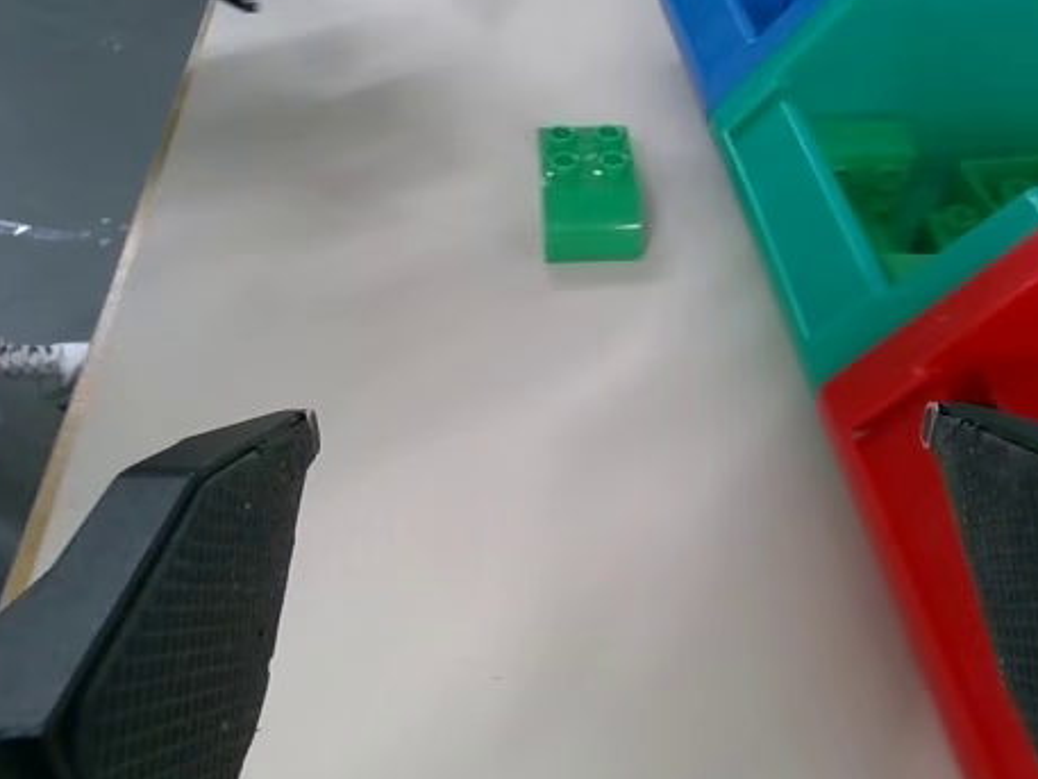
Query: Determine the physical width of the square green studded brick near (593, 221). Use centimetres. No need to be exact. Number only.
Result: 3
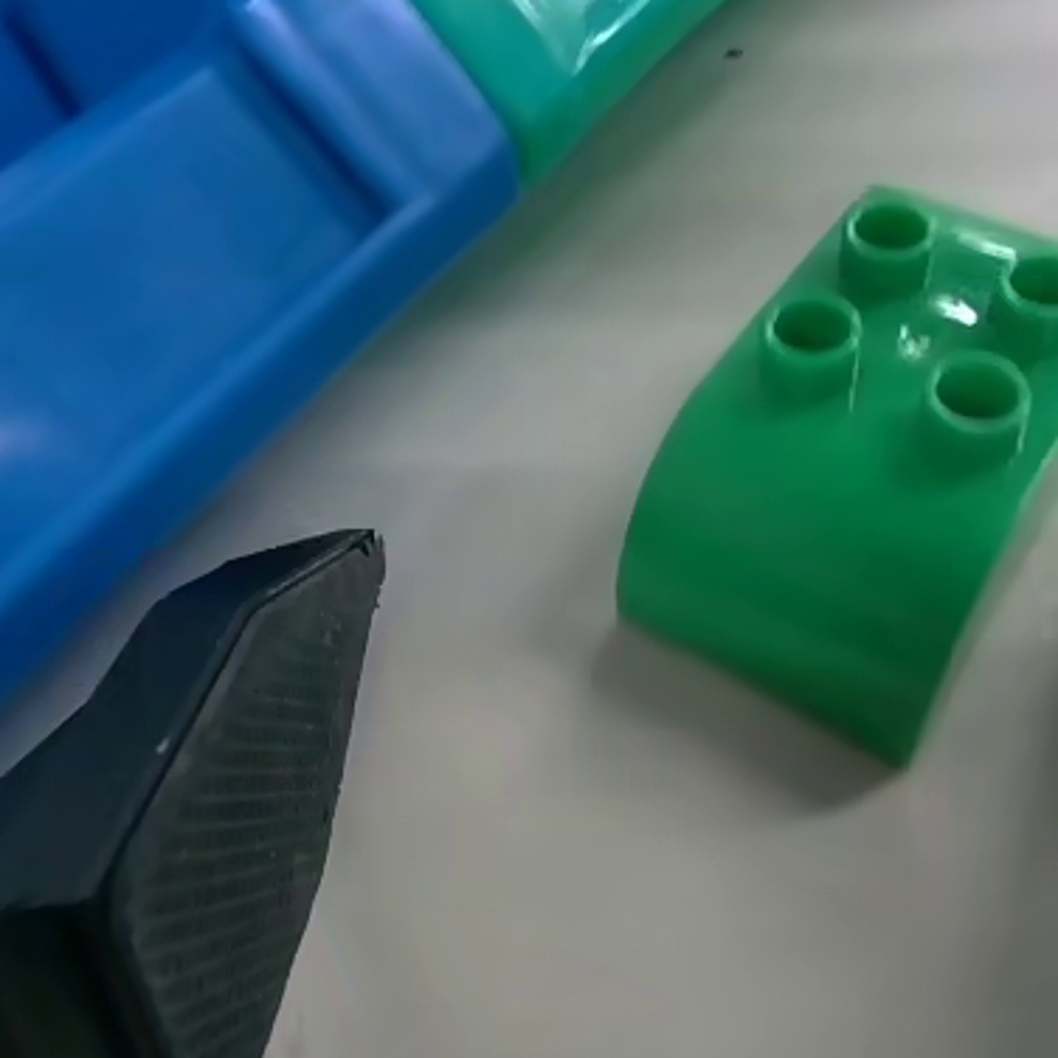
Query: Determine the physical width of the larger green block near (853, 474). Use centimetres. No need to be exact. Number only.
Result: 3
